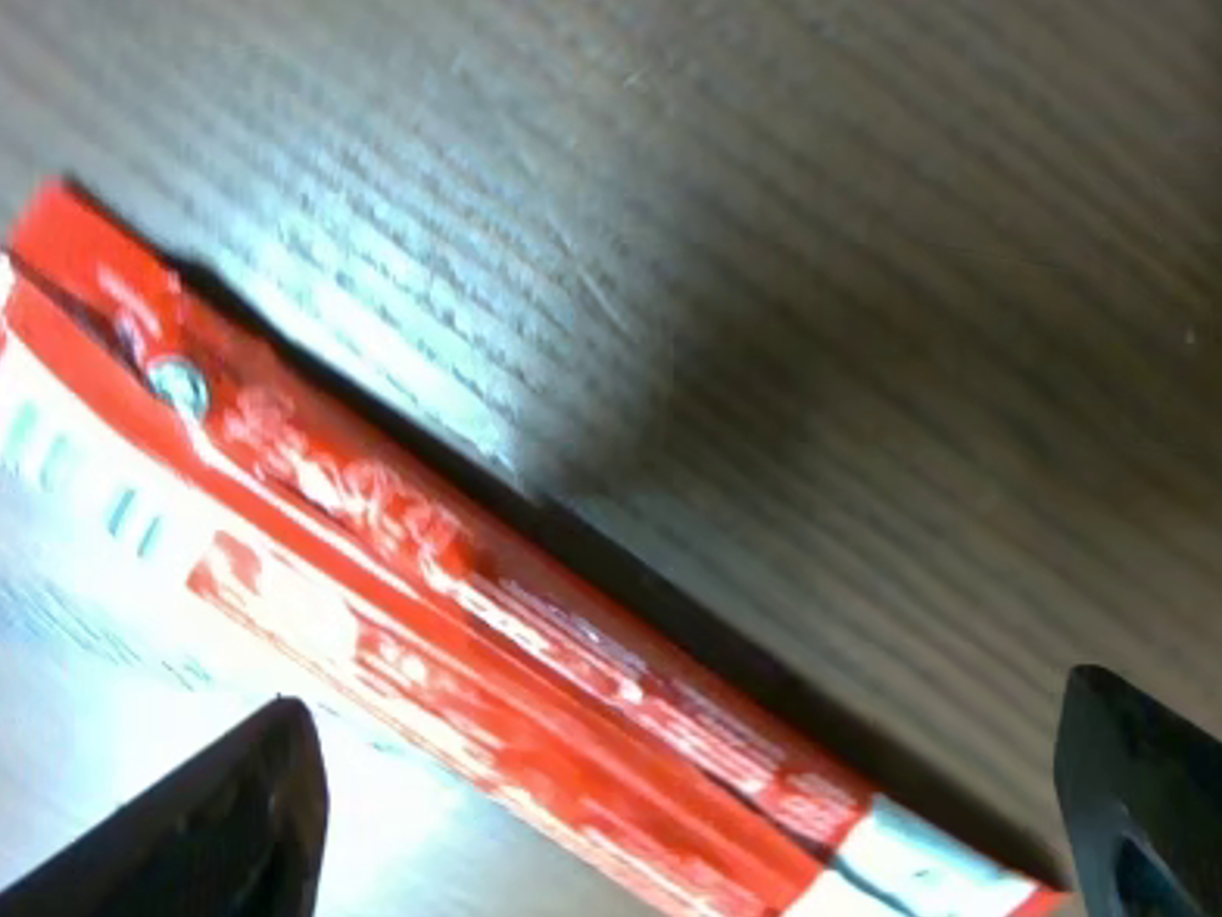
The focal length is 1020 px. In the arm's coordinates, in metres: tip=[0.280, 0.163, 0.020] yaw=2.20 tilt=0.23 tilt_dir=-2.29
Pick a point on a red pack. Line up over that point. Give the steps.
Red pack: at (101, 385)
Going straight down, the gripper lands at: (677, 629)
Offset right in the image: about -0.071 m
Offset up in the image: about 0.030 m
Image right, in the arm's axes = (cos(yaw), sin(yaw)) = (cos(2.20), sin(2.20)) = (-0.589, 0.808)
Image up, in the arm's axes = (-sin(yaw), cos(yaw)) = (-0.808, -0.589)
Move = offset right * image right + offset up * image up = -0.071 * (-0.589, 0.808) + 0.030 * (-0.808, -0.589) = (0.018, -0.075) m
New position = tip + move = (0.280, 0.163) + (0.018, -0.075) = (0.298, 0.088) m
Length of the move = sqrt(0.018^2 + (-0.075)^2) = 0.077 m
Lined up before the move (within 0.02 m)? 0.077 >= 0.02, so no
